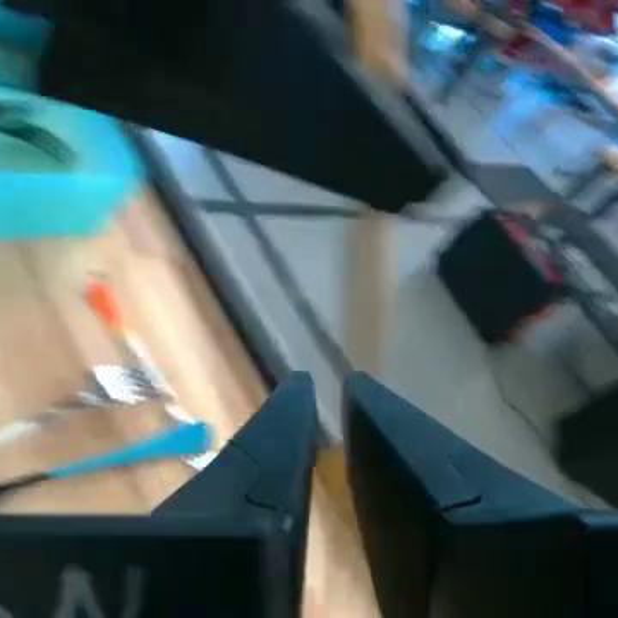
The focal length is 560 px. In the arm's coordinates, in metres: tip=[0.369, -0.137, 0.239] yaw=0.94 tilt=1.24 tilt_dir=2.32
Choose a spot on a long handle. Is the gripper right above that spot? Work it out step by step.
Long handle: at (187, 438)
Going straight down, the gripper lands: below the image
Error right in the image ≈ 0.045 m
Error up in the image ≈ 0.147 m
Image right, in the arm's axes = (cos(yaw), sin(yaw)) = (cos(0.94), sin(0.94)) = (0.590, 0.808)
Image up, in the arm's axes = (-sin(yaw), cos(yaw)) = (-0.808, 0.590)
Move = error right * image right + error up * image up = 0.045 * (0.590, 0.808) + 0.147 * (-0.808, 0.590) = (-0.092, 0.123) m
New position = tip + move = (0.369, -0.137) + (-0.092, 0.123) = (0.277, -0.014) m
Distance to move = sqrt((-0.092)^2 + 0.123^2) = 0.154 m
Lined up (within 0.02 m)? 0.154 >= 0.02, so no
